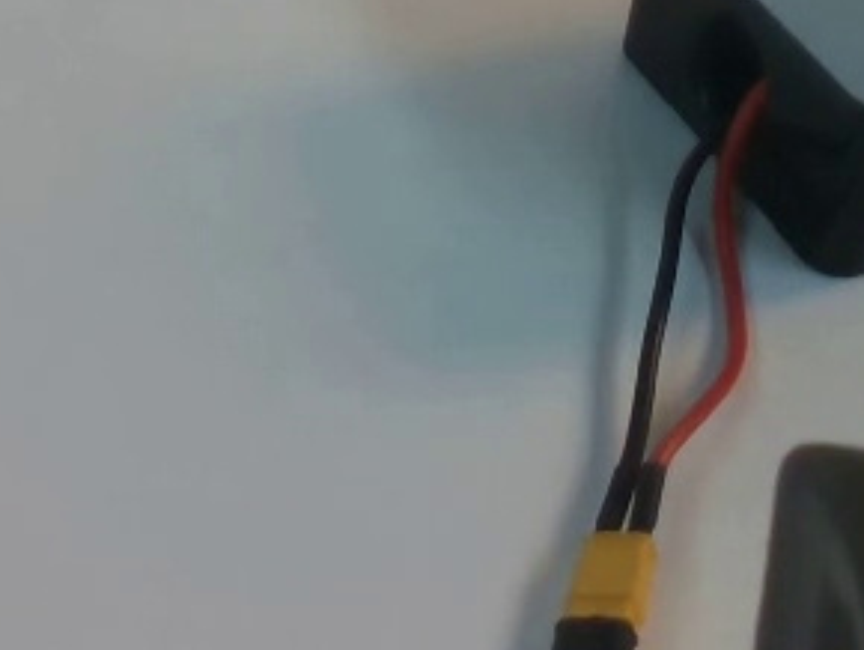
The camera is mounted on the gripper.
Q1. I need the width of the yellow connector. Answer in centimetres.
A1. 1.0 cm

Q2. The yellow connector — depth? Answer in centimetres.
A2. 25.5 cm

